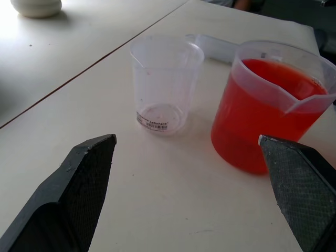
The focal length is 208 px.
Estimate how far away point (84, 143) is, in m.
0.08
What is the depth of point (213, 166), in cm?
21.0
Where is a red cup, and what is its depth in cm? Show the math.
Location: (267, 107)
Edge pixels: (223, 94), (314, 122)
Apparent size = sqrt((314 - 223)^2 + (122 - 94)^2) = 95 px
Actual size: about 7.6 cm
Distance = focal length * actual size / apparent size = 208 * 7.6 / 95 = 16.6 cm
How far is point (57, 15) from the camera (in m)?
0.43
